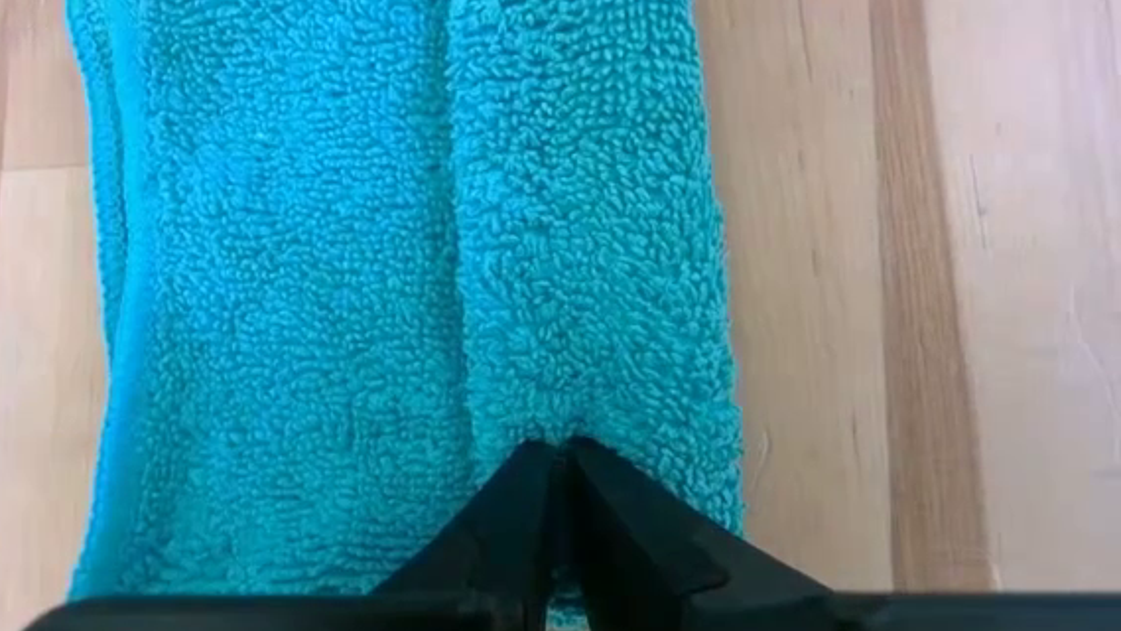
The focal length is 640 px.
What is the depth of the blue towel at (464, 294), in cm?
11.7
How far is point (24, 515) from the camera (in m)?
0.129
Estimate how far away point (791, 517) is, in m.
0.109
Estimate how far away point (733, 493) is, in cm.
10.4
